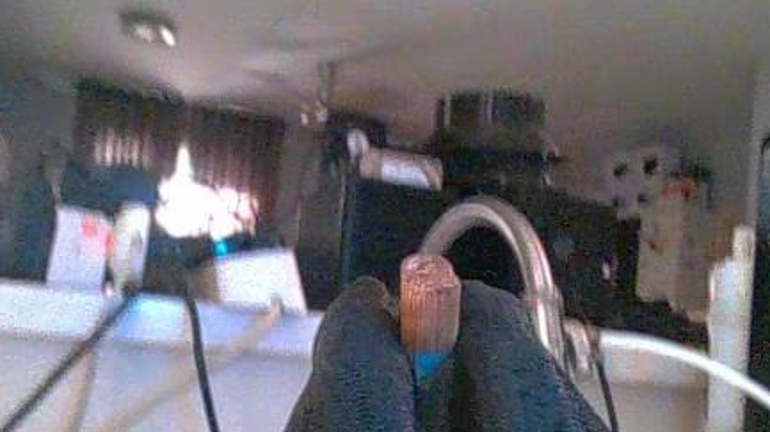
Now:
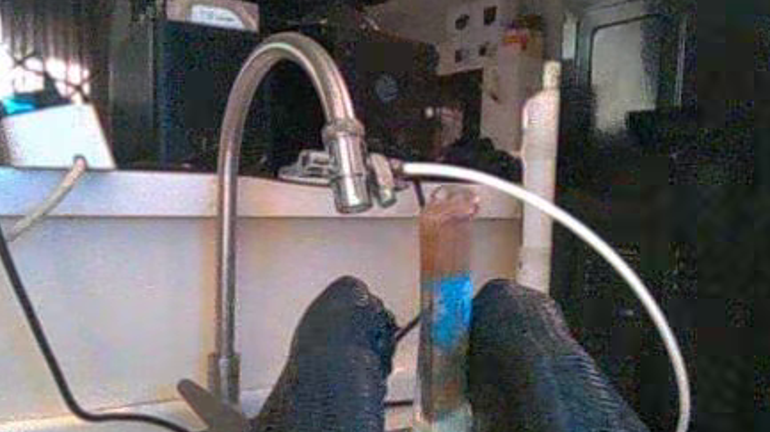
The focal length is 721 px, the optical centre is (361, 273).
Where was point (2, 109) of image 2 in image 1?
[213, 248]
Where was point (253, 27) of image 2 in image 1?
[436, 182]
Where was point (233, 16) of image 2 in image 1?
[419, 172]
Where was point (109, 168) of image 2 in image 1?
[300, 309]
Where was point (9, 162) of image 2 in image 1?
[213, 297]
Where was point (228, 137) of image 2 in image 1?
hidden
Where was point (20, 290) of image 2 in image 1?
[215, 422]
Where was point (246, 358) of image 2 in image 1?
out of view
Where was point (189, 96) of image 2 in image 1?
[374, 245]
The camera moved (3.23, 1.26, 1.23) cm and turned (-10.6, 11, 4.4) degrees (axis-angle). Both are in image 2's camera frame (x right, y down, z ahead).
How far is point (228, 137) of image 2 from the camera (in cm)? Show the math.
In image 1: hidden, so can't triangulate
Estimated depth ≈ 54.7 cm
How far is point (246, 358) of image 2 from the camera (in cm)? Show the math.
In image 1: out of view, so can't triangulate
Estimated depth ≈ 65.5 cm
